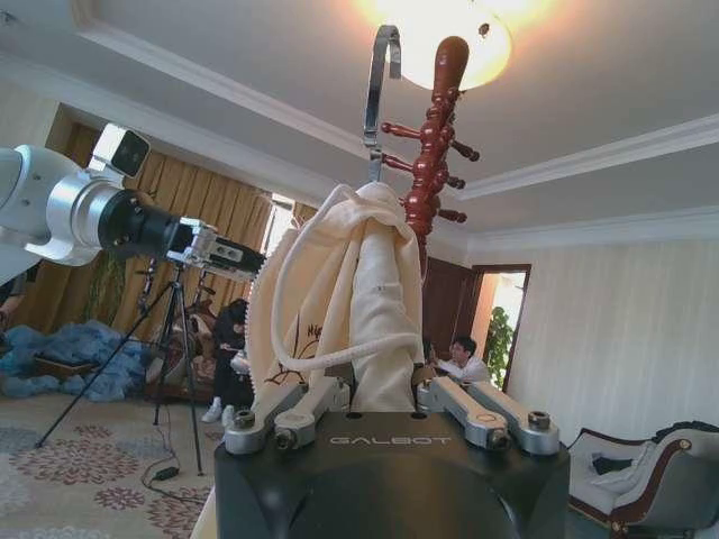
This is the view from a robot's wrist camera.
From the lens, pixel (581,314) is about 408 centimeters away.
Pixel (645,353) appears at a camera distance of 348 centimeters.
Pixel (404,88) lies at roughly 295 centimeters from the camera.
Between pixel (656,341) and pixel (238,153), the one that lies farther from the camera is pixel (238,153).
Pixel (404,88) and pixel (679,348) are 279 centimeters apart.
Pixel (656,194) lies at roughly 330 centimeters from the camera.
The distance between the lens and pixel (679,348) is 327 centimeters.
